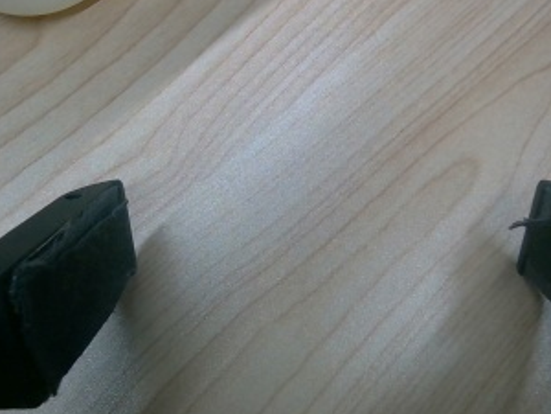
**Question:** what depth is pixel 39,50 at
(A) 18 centimetres
(B) 12 centimetres
(C) 36 centimetres
(D) 25 centimetres
**Answer:** B

**Question:** what depth is pixel 381,186 at
(A) 19 centimetres
(B) 10 centimetres
(C) 34 centimetres
(D) 63 centimetres
**Answer:** B

**Question:** what depth is pixel 307,6 at
(A) 13 centimetres
(B) 23 centimetres
(C) 40 centimetres
(D) 7 centimetres
**Answer:** A

**Question:** what depth is pixel 57,50 at
(A) 6 centimetres
(B) 12 centimetres
(C) 3 centimetres
**Answer:** B

**Question:** what depth is pixel 423,13 at
(A) 8 centimetres
(B) 12 centimetres
**Answer:** B

